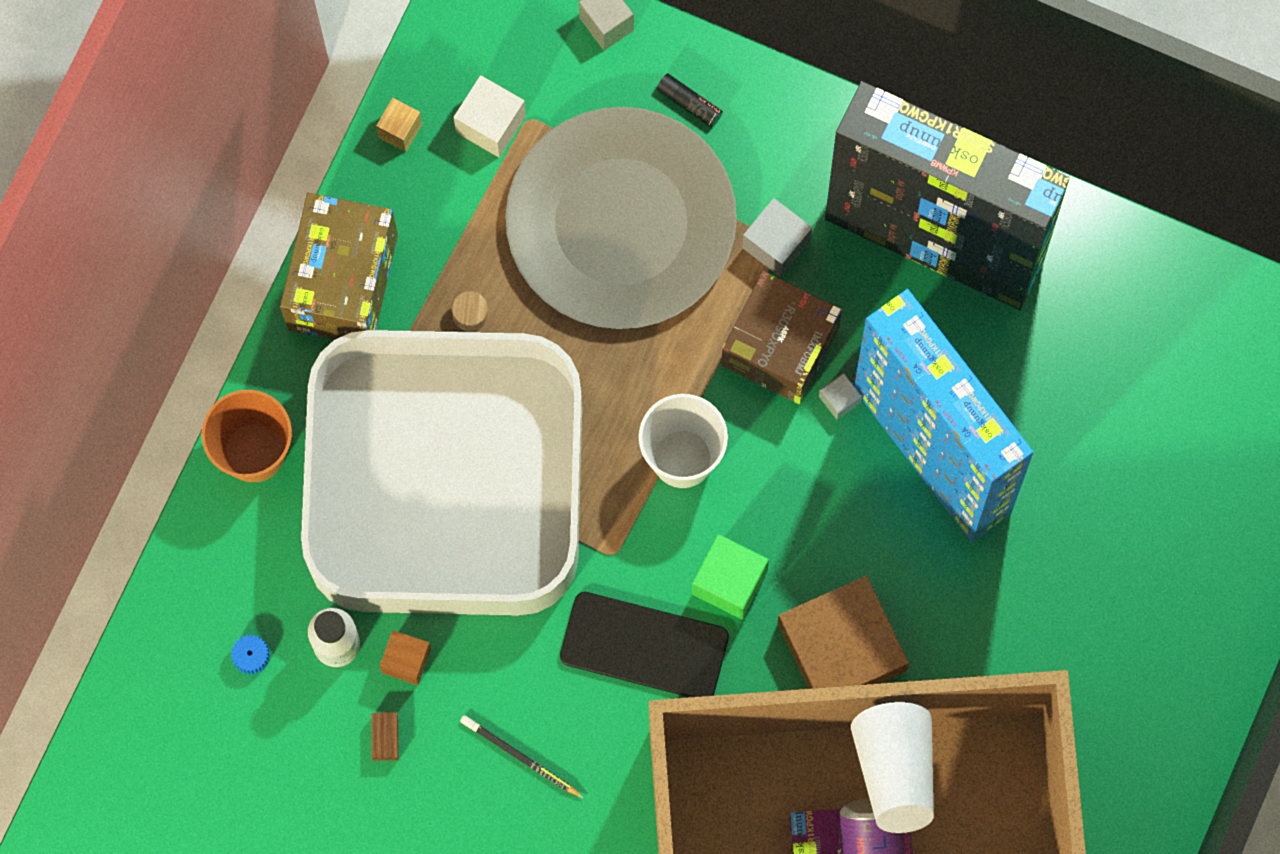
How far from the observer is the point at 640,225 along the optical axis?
171.08 inches

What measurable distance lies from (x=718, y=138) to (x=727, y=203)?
3.11 inches

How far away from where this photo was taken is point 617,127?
4.359m

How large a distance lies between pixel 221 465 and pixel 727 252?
55.4 centimetres

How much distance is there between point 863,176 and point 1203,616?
561mm

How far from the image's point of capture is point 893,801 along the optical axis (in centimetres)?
401.1

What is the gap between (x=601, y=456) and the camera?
4.293 metres

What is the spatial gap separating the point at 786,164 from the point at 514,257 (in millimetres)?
296

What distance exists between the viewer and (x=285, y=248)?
515.9 centimetres

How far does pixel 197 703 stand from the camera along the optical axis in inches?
166.93

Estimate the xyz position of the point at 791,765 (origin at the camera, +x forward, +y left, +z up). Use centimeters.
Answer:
(421.8, -15.0, -33.4)

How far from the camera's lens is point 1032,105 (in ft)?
14.938

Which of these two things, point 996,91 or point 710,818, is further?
point 996,91

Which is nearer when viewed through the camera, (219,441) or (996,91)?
(219,441)

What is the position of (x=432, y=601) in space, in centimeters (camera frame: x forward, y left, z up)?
(419.7, 20.4, -17.1)

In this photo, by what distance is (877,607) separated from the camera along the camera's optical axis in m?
4.211

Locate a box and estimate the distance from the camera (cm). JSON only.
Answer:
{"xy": [941, 416], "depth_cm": 401.9}
